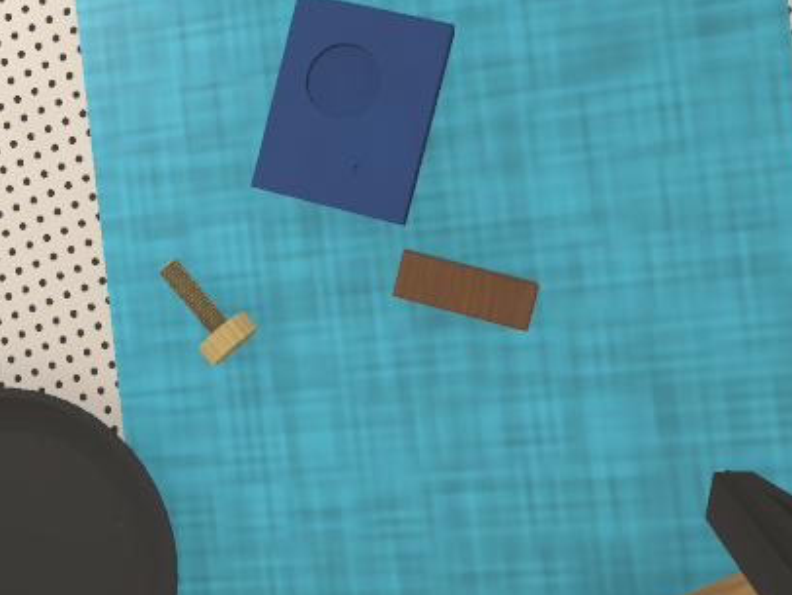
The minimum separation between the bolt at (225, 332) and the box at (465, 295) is 5.9 cm.
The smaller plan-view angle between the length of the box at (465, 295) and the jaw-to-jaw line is 13 deg.
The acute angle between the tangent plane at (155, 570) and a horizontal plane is 21 deg.
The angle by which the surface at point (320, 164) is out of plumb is 90 deg.
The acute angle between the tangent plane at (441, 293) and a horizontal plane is 0 deg.
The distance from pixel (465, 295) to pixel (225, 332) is 9.7 cm.
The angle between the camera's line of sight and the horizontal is 82 deg.
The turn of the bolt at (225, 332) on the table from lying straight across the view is 49 deg.
